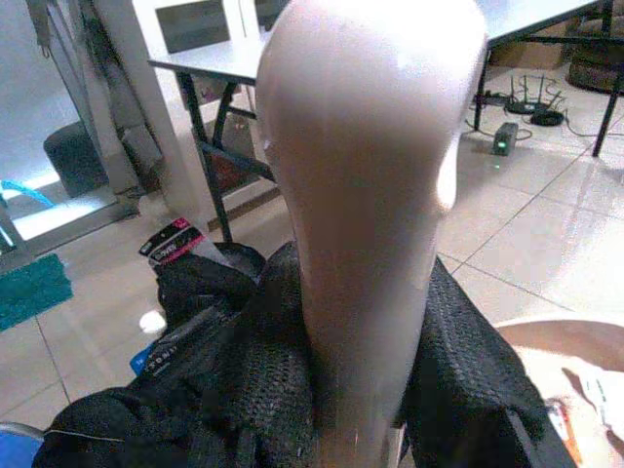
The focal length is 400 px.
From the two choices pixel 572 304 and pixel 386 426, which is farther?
pixel 572 304

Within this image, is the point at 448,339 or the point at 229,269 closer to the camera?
the point at 448,339

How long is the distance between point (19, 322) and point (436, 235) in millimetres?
1532

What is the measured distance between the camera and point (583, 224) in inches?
48.59

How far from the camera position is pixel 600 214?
1.27 metres

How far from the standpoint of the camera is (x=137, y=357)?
0.82 m

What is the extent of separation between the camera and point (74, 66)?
1378mm

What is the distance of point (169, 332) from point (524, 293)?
888 mm

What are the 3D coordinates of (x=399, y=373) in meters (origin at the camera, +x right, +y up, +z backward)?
(0.014, -0.022, -0.063)

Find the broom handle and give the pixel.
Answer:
[370,196]

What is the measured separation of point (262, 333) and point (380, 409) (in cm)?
2.4

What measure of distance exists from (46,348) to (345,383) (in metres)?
1.36

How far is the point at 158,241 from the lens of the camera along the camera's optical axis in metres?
0.89

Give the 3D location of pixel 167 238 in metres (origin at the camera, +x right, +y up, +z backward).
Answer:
(-0.327, -0.009, -0.889)

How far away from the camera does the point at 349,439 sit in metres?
0.07

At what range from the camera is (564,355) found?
489 millimetres

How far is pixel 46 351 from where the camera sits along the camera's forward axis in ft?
3.71

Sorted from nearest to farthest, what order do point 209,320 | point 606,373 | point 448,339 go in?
point 448,339 < point 606,373 < point 209,320
